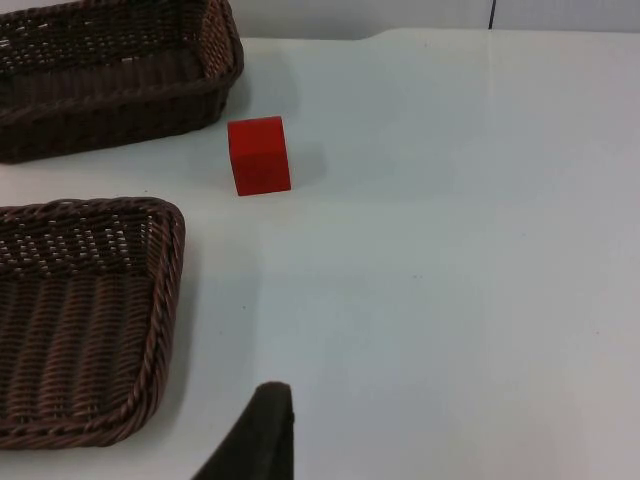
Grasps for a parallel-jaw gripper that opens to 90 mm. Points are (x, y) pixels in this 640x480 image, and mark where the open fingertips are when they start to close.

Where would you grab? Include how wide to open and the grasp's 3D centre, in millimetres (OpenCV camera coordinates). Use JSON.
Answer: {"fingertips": [[221, 166], [298, 157]], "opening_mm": 71, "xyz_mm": [-54, -87, 560]}

